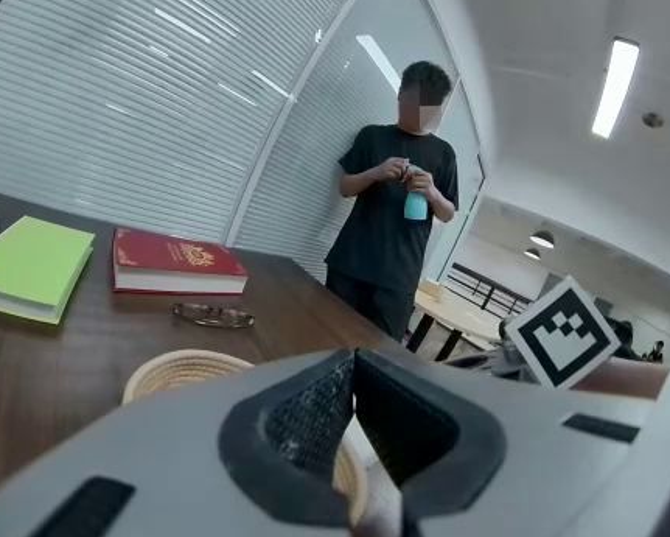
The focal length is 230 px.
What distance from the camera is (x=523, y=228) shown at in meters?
3.75

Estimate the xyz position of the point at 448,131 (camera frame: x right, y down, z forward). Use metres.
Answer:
(0.921, -1.105, 1.578)

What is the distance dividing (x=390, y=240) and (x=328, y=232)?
0.41 m

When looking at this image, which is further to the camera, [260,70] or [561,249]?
[561,249]

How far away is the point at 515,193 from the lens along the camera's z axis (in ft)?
8.82

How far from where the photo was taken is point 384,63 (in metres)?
0.88

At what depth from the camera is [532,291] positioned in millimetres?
3841

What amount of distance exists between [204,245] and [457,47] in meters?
2.07

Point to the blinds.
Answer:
(168,45)

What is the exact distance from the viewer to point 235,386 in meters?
0.08

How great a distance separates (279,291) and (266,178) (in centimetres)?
46.3

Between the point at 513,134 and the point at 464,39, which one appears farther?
the point at 513,134

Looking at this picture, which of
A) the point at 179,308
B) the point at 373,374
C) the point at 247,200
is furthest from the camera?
the point at 247,200

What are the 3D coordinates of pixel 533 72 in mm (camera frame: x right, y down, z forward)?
(2118, -2043, 1462)

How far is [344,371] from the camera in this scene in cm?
10.0

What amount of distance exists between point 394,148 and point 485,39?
2001 mm

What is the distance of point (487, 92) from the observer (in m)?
1.74

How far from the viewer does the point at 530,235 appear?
366.0 cm
